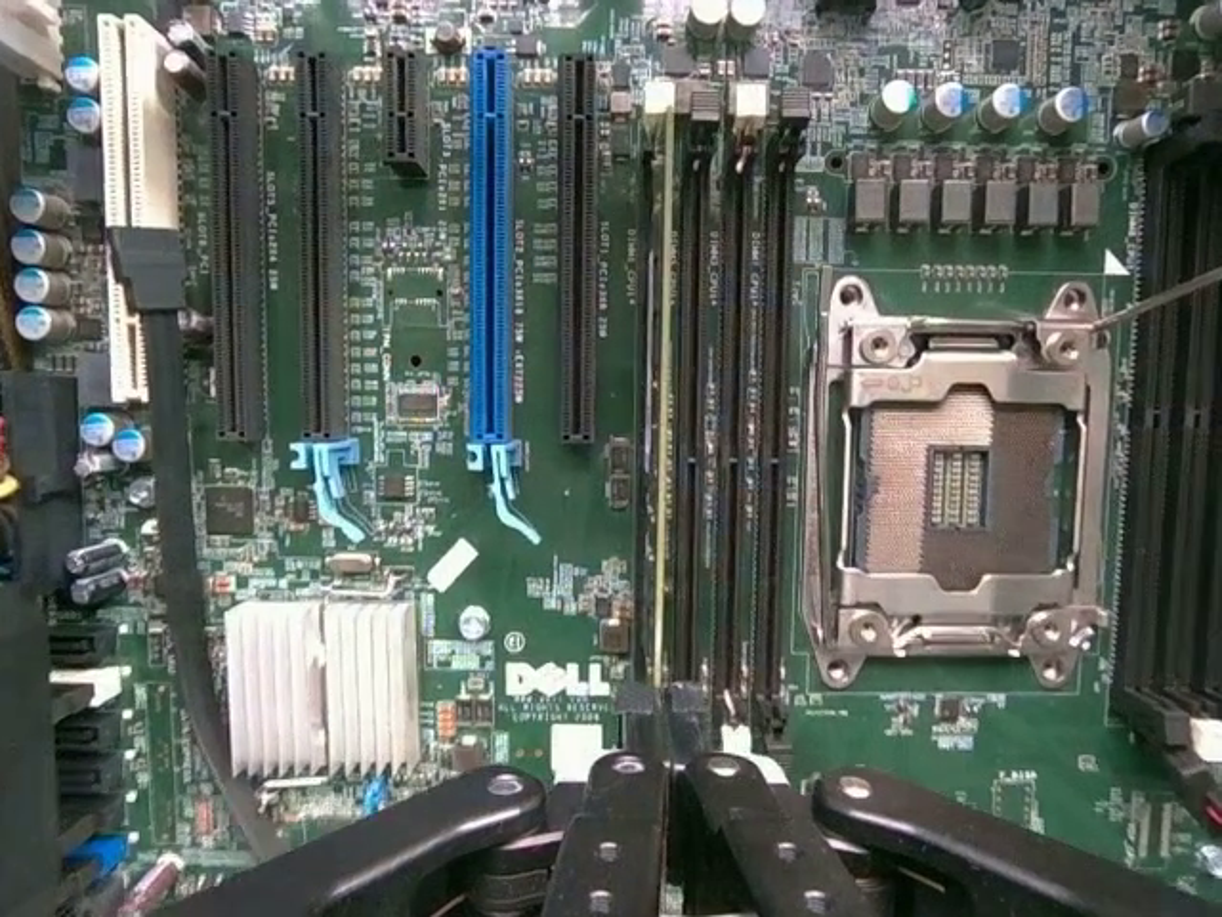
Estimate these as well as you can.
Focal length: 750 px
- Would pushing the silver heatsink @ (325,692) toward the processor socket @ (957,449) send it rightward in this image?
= yes
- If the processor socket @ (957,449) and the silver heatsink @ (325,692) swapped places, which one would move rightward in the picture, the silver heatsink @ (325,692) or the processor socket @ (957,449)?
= the silver heatsink
